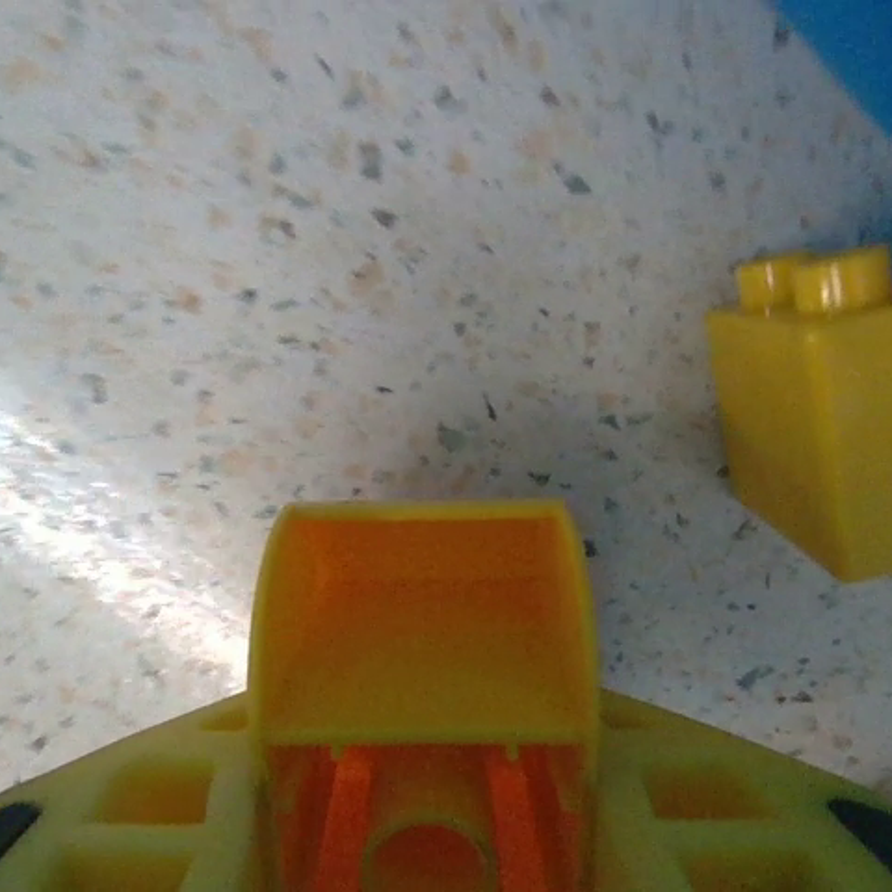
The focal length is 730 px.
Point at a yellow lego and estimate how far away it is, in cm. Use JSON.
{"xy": [866, 419], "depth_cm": 7.4}
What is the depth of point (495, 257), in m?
0.101
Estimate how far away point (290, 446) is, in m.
0.108
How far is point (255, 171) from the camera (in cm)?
9.9
